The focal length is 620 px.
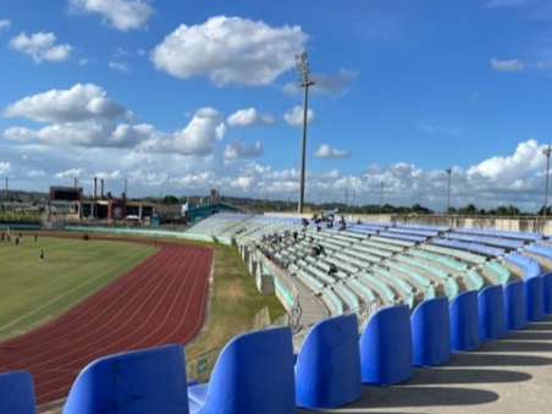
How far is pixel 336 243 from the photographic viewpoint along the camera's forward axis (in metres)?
40.2

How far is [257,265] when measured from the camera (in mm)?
37913

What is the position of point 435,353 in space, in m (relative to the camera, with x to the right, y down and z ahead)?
(1.88, 1.73, 7.30)

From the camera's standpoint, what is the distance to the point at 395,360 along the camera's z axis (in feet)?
21.4

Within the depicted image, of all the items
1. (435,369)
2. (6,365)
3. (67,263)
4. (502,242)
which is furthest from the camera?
(67,263)

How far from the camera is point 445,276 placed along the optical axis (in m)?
18.6

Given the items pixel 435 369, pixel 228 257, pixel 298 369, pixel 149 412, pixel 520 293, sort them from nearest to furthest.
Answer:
1. pixel 149 412
2. pixel 298 369
3. pixel 435 369
4. pixel 520 293
5. pixel 228 257

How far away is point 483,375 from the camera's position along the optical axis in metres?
6.88

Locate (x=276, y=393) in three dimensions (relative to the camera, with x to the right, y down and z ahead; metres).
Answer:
(0.01, 1.51, 4.98)

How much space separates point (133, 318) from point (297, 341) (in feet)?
54.8

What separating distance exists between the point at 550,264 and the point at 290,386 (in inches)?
563

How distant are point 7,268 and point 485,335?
39.1 metres

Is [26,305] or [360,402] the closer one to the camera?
[360,402]

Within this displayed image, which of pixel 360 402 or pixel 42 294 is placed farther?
pixel 42 294

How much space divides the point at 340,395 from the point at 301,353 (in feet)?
1.77

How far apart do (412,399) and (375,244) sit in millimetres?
28379

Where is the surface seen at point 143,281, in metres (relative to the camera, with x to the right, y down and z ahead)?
(-8.04, 4.53, 37.73)

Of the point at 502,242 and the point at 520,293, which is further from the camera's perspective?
the point at 502,242

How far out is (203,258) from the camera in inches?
2197

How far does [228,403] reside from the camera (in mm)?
4739

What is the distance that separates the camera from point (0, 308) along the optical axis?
87.0 ft

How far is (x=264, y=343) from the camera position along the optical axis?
193 inches

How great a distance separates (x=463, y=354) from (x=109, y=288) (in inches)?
1120
